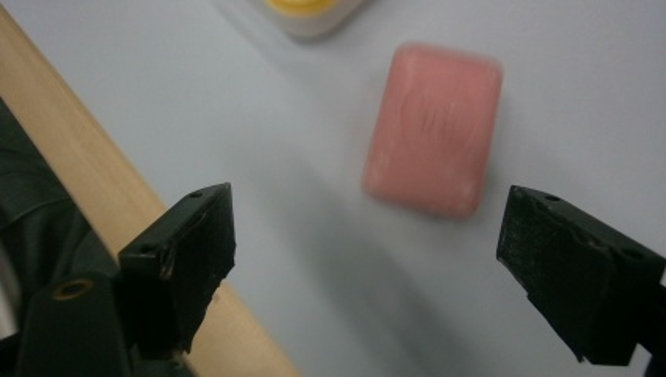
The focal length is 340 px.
> Could you tell me whether the soap @ (434, 129) would fit into a gap 2 centimeters wide?
no
> How long do you think the soap @ (434, 129) is? [centimeters]
7.8 centimeters
> Is the wooden strip @ (79, 157) farther from the camera than the soap @ (434, 129), or is it the other way around?
the wooden strip
